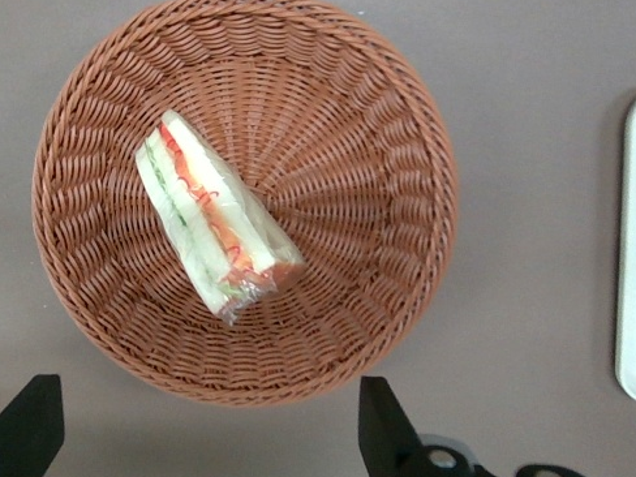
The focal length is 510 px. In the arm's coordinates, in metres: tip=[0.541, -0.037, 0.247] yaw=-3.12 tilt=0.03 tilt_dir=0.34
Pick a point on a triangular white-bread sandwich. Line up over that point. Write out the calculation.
Triangular white-bread sandwich: pixel (239, 257)
Spot straight below the gripper: (235, 279)
Gap right in the image ≈ 0.001 m
Gap up in the image ≈ 0.012 m
Image right, in the arm's axes = (cos(yaw), sin(yaw)) = (cos(-3.12), sin(-3.12)) = (-1.000, -0.022)
Image up, in the arm's axes = (-sin(yaw), cos(yaw)) = (0.022, -1.000)
Move = gap right × image right + gap up × image up = 0.001 × (-1.000, -0.022) + 0.012 × (0.022, -1.000) = (-0.001, -0.012) m
New position = tip + move = (0.541, -0.037) + (-0.001, -0.012) = (0.540, -0.049) m
Length of the move = √((-0.001)² + (-0.012)²) = 0.012 m
Lined up to begin with (within 0.02 m)? 0.012 < 0.02, so yes
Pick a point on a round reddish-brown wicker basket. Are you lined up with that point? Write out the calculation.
Round reddish-brown wicker basket: pixel (325, 120)
Spot straight below the gripper: (235, 279)
Gap right in the image ≈ 0.060 m
Gap up in the image ≈ 0.089 m
Image right, in the arm's axes = (cos(yaw), sin(yaw)) = (cos(-3.12), sin(-3.12)) = (-1.000, -0.022)
Image up, in the arm's axes = (-sin(yaw), cos(yaw)) = (0.022, -1.000)
Move = gap right × image right + gap up × image up = 0.060 × (-1.000, -0.022) + 0.089 × (0.022, -1.000) = (-0.058, -0.090) m
New position = tip + move = (0.541, -0.037) + (-0.058, -0.090) = (0.483, -0.127) m
Length of the move = √((-0.058)² + (-0.090)²) = 0.107 m
Lined up (within 0.02 m)? 0.107 ≥ 0.02, so no
